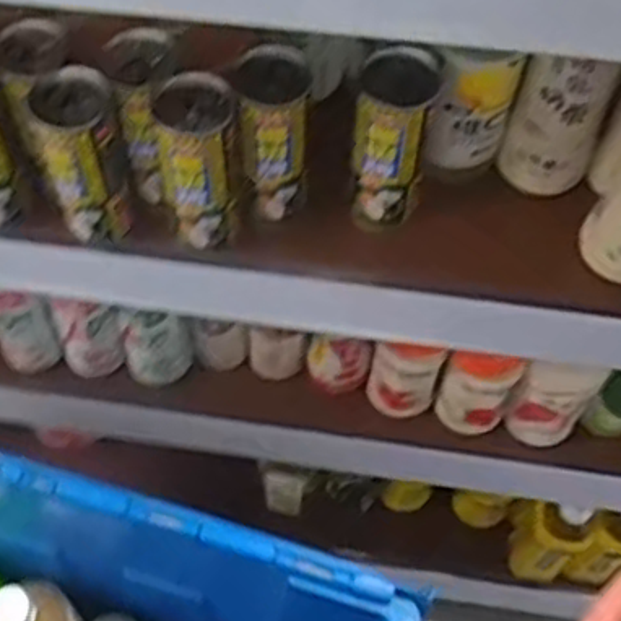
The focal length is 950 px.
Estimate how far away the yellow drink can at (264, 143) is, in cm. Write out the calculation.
Edge pixels: (256, 45), (286, 216)
Actual size: about 11.8 cm
Size in pixels = sqrt((286 - 256)^2 + (216 - 45)^2) = 174 px
Distance = focal length * actual size / size in pixels = 950 * 11.8 / 174 = 64.4 cm
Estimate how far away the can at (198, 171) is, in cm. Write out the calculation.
Edge pixels: (193, 71), (197, 249)
Actual size: about 12.0 cm
Size in pixels = sqrt((197 - 193)^2 + (249 - 71)^2) = 178 px
Distance = focal length * actual size / size in pixels = 950 * 12.0 / 178 = 64.0 cm
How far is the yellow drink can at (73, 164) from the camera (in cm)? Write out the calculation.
Edge pixels: (60, 68), (100, 241)
Actual size: about 12.1 cm
Size in pixels = sqrt((100 - 60)^2 + (241 - 68)^2) = 178 px
Distance = focal length * actual size / size in pixels = 950 * 12.1 / 178 = 64.6 cm
